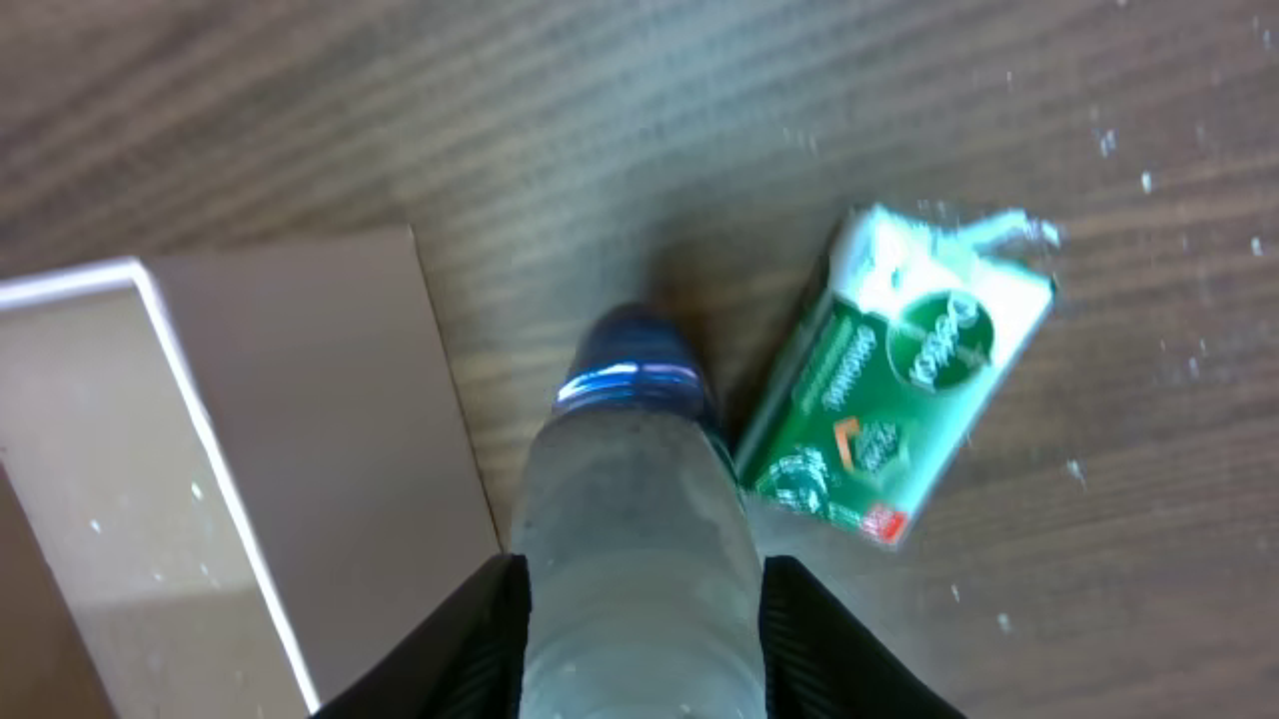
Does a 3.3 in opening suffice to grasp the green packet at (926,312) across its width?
Yep.

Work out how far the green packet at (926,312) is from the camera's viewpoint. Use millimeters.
169 mm.

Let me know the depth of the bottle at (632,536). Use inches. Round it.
4 in.

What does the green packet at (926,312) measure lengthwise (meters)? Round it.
0.10 m.

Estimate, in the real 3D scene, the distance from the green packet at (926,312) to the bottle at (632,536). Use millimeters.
111 mm.

